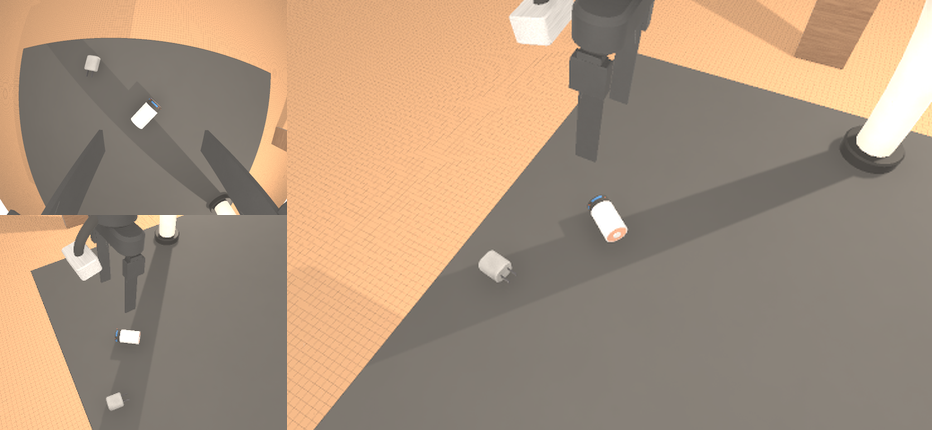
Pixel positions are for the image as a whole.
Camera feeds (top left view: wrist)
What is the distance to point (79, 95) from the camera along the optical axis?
285 mm

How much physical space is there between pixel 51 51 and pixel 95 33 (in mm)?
832

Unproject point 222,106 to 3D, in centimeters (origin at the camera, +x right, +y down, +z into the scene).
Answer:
(19.7, -0.3, 28.3)

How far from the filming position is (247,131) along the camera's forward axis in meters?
0.29

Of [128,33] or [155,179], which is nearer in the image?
[155,179]

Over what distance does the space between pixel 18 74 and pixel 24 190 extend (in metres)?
1.96

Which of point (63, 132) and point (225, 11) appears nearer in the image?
point (63, 132)

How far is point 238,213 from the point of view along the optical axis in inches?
48.86

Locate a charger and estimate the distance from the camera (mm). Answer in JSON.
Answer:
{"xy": [92, 64], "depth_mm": 249}

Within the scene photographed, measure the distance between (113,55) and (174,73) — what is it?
144 millimetres

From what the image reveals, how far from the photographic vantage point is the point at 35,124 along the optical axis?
11.74 inches

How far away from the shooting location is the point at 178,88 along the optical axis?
280 mm

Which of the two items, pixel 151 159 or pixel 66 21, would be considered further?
pixel 66 21

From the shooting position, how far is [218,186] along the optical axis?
1.048ft

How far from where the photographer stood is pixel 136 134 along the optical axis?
295 millimetres

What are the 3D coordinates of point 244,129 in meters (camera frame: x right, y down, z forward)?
(0.293, 0.064, 0.291)

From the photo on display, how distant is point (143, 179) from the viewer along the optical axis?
1.028ft

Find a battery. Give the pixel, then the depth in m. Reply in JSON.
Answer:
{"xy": [146, 113], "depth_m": 0.255}

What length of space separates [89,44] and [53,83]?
0.14 metres
